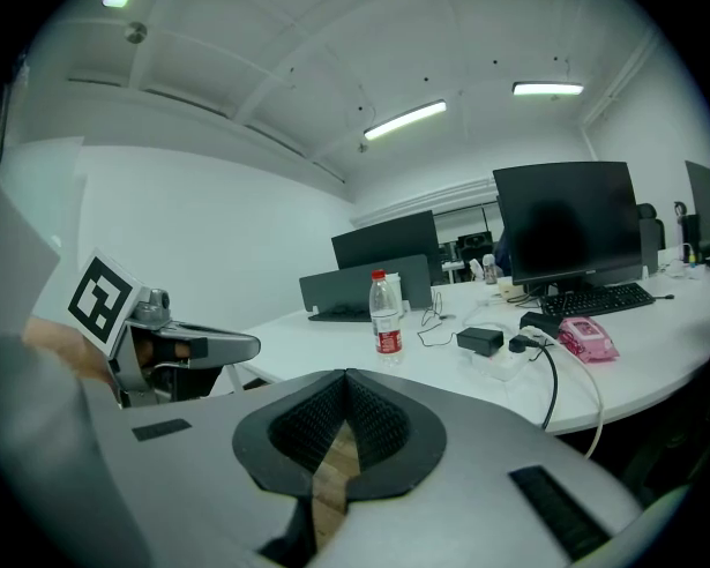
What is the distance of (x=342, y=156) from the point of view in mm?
2960

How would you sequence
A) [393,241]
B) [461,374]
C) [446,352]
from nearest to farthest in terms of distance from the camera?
[461,374] < [446,352] < [393,241]

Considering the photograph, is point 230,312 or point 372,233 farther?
point 230,312

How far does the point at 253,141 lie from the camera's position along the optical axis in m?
1.762

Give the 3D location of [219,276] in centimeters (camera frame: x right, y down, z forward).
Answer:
(-121.1, -6.5, 133.5)

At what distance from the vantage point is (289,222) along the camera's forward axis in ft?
6.943

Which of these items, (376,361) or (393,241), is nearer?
(376,361)

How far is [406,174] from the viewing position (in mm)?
2918

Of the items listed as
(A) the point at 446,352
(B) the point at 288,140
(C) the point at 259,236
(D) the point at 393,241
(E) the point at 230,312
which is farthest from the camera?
(B) the point at 288,140

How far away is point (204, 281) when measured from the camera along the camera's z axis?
3.983ft

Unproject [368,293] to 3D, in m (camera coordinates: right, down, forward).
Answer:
(0.070, 0.050, 0.885)

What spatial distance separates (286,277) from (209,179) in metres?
1.365

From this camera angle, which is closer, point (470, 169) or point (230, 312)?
point (230, 312)

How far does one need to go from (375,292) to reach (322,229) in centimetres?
248.8

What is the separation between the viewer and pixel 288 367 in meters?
0.464

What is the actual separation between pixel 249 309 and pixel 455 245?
3565 mm

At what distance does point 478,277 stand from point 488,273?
0.686 ft

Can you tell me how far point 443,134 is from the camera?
239.8 cm

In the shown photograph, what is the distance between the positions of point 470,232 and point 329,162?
10.188ft

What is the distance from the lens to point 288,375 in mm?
418

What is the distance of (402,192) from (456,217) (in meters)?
1.178

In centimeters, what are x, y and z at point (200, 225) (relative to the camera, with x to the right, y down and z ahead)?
(-139.1, -52.6, 121.7)

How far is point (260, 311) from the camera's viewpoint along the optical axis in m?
1.612
